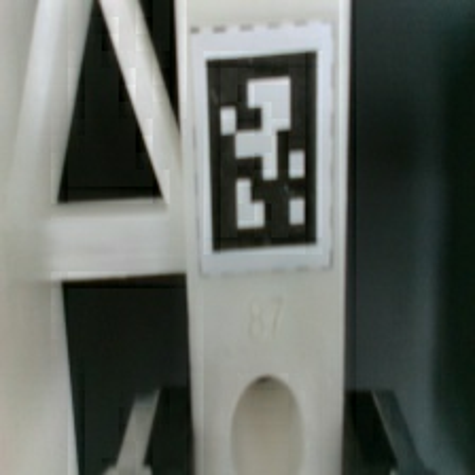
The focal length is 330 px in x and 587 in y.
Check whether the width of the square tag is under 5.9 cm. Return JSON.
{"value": true}

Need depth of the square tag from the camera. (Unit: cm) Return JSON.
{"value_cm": 6.0}

